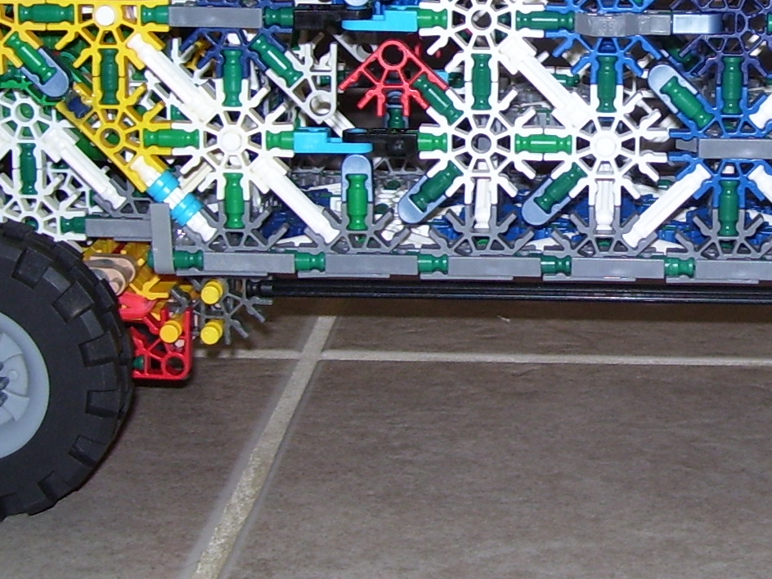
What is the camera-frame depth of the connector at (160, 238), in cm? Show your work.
Edge pixels: (159, 202), (162, 275)
Real size parallel to the image plane ≈ 2.2 cm
Size in the image = √((162 - 159)² + (275 - 202)²) = 73 px
Focal length ≈ 1960 px
Depth = focal length × real size / size in the image = 1960 × 2.2 / 73 = 59.1 cm
